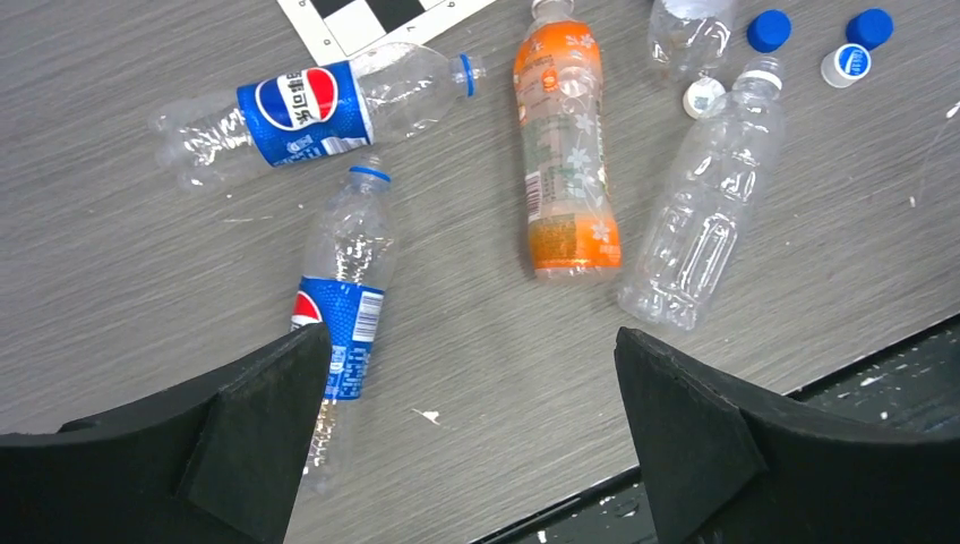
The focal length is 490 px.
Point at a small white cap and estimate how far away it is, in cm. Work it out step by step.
Pixel: (845, 67)
Edge pixels: (836, 49), (855, 81)
Size in pixels = √((855 − 836)² + (81 − 49)²) = 37 px
Physical size ≈ 3.0 cm
Distance = focal length × physical size / size in pixels = 490 × 3.0 / 37 = 39.7 cm
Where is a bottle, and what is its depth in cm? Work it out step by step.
Pixel: (558, 74)
Edge pixels: (523, 145), (601, 137)
Size in pixels = √((601 − 523)² + (145 − 137)²) = 78 px
Physical size ≈ 5.3 cm
Distance = focal length × physical size / size in pixels = 490 × 5.3 / 78 = 33.3 cm
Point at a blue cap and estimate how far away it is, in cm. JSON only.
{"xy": [871, 25], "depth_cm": 38.9}
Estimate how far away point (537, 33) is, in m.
0.34
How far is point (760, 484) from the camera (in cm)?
7.3
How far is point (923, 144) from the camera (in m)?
0.40
